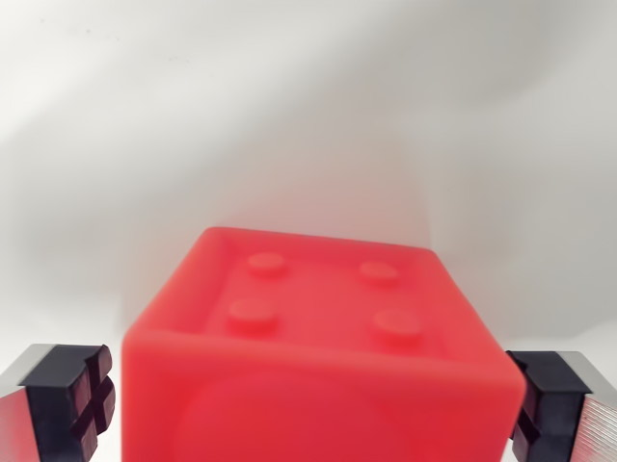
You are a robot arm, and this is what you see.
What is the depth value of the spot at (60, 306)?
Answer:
11.9cm
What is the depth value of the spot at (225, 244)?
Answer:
9.9cm
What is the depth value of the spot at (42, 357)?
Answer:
9.7cm
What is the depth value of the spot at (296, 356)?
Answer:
6.5cm
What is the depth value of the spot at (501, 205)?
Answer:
11.1cm
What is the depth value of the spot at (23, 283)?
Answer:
11.7cm
